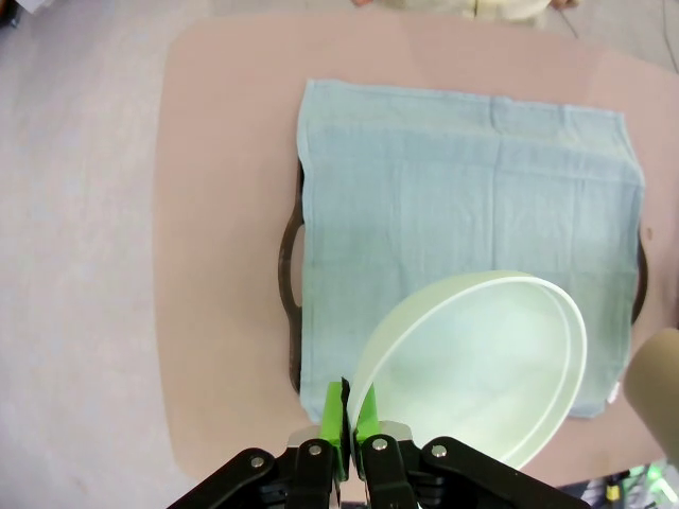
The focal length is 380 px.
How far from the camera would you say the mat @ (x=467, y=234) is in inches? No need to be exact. It's 15 inches away.
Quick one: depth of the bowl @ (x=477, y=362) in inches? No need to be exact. Estimated at 7 inches.
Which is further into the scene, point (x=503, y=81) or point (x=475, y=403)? Point (x=503, y=81) sits farther back.
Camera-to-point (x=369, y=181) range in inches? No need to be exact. I'd say 15 inches.
